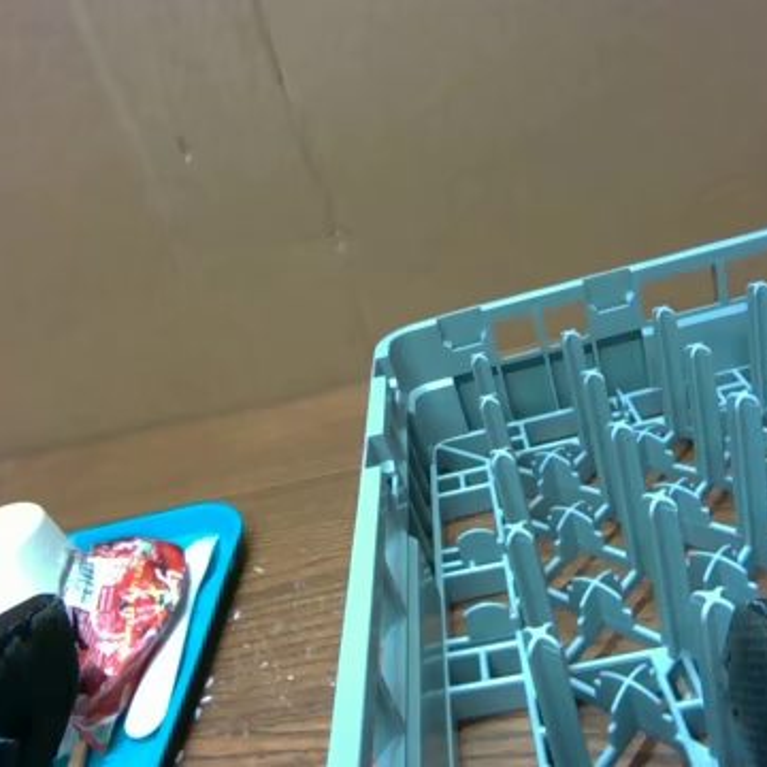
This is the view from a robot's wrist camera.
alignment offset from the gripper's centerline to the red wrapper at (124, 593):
Left 157mm, down 198mm.
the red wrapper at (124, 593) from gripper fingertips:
342mm.
